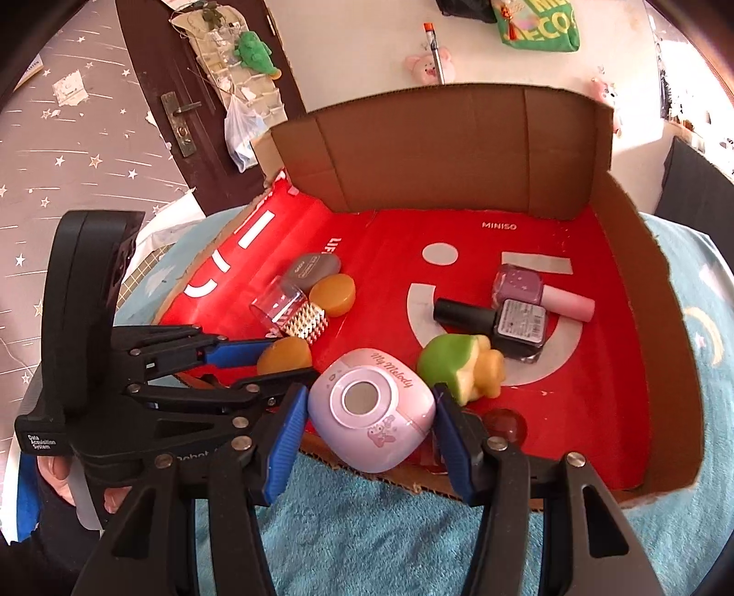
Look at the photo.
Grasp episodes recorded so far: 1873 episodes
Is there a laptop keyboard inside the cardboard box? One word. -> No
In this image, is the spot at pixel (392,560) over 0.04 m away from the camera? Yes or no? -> Yes
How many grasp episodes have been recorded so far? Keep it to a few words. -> 1873 episodes
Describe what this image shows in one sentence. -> Black gripper jaws with blue pads hold a pink My Melody device over an open cardboard box with a red interior containing nail polish bottles and small toys, with another black gripper at the left.
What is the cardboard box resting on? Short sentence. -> It is resting on a light blue cloth or blanket.
